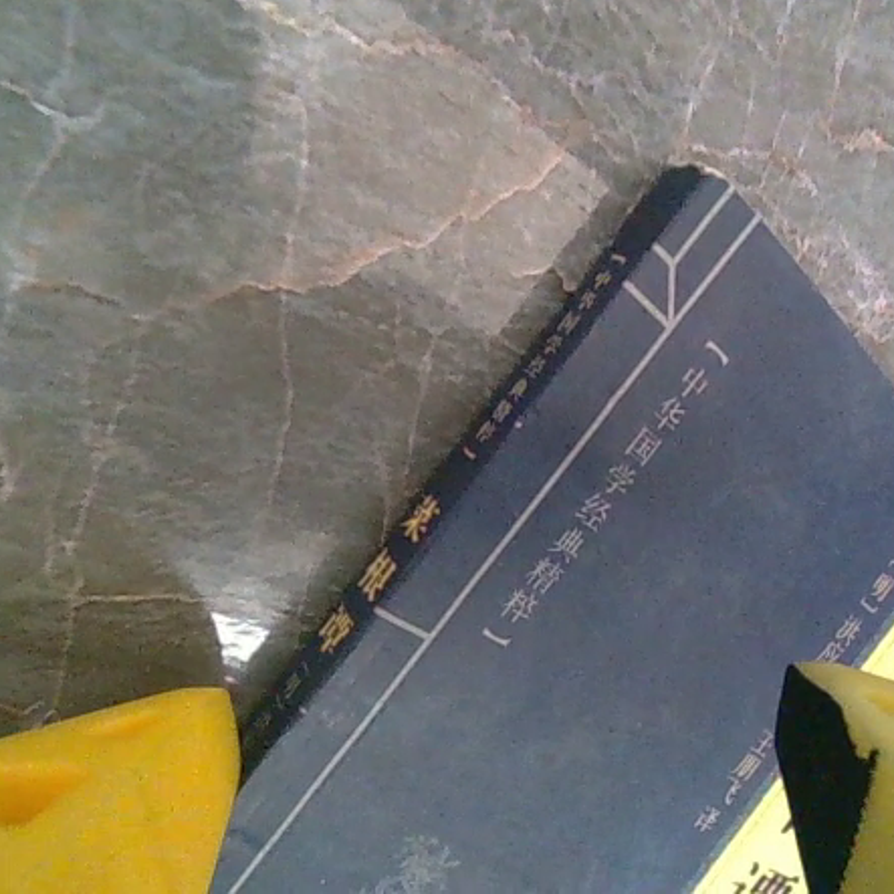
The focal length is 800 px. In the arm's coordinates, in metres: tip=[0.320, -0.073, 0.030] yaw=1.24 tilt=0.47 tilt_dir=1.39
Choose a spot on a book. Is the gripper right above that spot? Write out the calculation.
Book: pixel (699, 501)
Where the gripper would land: (466, 651)
Error right in the image ≈ 0.037 m
Error up in the image ≈ 0.014 m
Image right, in the arm's axes = (cos(yaw), sin(yaw)) = (cos(1.24), sin(1.24)) = (0.325, 0.946)
Image up, in the arm's axes = (-sin(yaw), cos(yaw)) = (-0.946, 0.325)
Move = error right * image right + error up * image up = 0.037 * (0.325, 0.946) + 0.014 * (-0.946, 0.325) = (-0.001, 0.040) m
Goal = tip + move = (0.320, -0.073) + (-0.001, 0.040) = (0.319, -0.033) m
Length of the move = sqrt((-0.001)^2 + 0.040^2) = 0.040 m
Lined up (within 0.02 m)? 0.040 >= 0.02, so no
